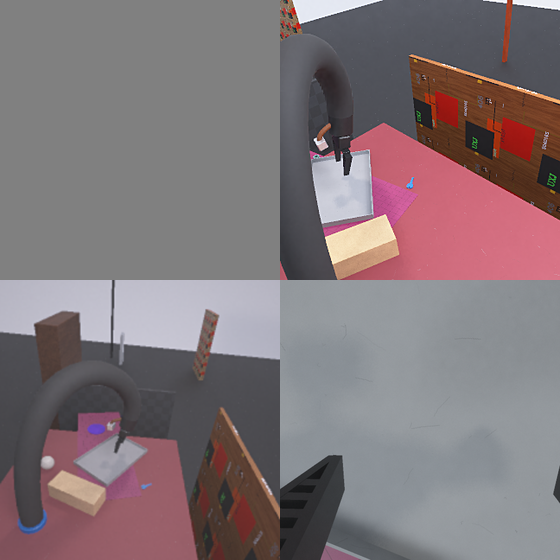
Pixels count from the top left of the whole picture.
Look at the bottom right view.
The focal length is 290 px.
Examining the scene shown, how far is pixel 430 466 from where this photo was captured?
17.1cm

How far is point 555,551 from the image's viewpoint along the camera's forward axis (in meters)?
0.18

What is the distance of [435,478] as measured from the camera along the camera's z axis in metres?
0.17

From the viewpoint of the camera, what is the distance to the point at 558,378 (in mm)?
163

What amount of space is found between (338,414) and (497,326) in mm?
103

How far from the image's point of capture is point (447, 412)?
0.17 m

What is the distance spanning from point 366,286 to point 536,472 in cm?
14.3

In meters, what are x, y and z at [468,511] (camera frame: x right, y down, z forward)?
(0.029, 0.055, 0.175)

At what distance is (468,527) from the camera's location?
17.6cm

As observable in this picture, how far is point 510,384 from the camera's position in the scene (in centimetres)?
16.4

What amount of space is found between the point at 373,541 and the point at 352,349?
0.385 ft

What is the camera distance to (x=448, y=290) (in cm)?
15.8

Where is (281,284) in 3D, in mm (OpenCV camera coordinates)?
(-78, -77, 159)

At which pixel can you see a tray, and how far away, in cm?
[410,404], 16.6 cm
